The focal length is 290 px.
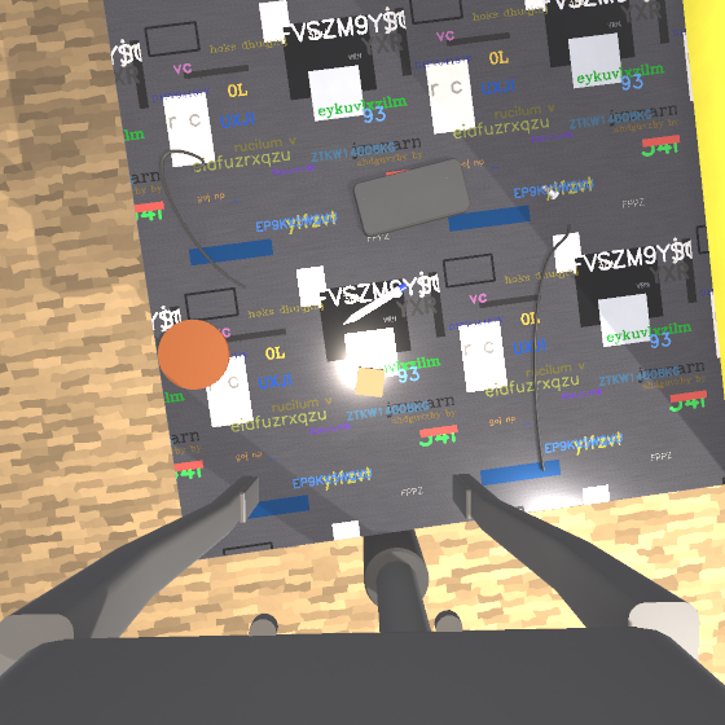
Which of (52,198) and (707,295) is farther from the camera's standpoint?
(52,198)

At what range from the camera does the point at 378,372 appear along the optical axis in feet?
1.224

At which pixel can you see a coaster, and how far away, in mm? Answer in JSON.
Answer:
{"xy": [193, 354], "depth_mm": 400}

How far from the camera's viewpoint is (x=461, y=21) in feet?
1.307

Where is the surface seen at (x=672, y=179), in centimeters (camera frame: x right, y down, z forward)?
(43.7, -25.8, 40.8)

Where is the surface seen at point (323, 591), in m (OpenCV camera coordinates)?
(-0.172, 0.997, 1.262)

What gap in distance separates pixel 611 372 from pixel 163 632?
1881 mm

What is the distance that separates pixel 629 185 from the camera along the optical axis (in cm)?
40.7

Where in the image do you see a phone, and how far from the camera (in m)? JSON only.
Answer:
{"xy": [412, 197], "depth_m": 0.395}

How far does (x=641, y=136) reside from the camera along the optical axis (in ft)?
1.331

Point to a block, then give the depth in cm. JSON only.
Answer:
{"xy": [369, 381], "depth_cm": 37.3}

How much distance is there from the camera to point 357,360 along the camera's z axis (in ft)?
1.336

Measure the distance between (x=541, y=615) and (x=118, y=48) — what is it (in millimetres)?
2106

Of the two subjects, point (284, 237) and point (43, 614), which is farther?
point (284, 237)

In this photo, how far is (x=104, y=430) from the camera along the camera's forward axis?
123.2 cm

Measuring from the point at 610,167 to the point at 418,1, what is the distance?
0.350m

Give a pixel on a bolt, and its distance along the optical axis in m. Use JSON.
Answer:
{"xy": [550, 192], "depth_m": 0.399}

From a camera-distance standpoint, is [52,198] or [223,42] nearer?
[223,42]

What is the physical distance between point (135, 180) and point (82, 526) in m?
1.552

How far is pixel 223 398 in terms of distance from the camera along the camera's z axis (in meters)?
0.406

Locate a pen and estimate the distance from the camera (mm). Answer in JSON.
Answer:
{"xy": [377, 303], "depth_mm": 396}

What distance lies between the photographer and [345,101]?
0.399 meters
